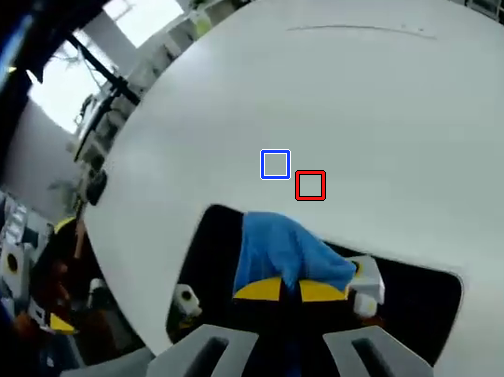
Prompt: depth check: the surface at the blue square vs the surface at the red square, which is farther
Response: Farther: the surface at the blue square

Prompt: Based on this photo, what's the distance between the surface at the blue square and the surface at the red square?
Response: Around 40 millimetres, point to point.

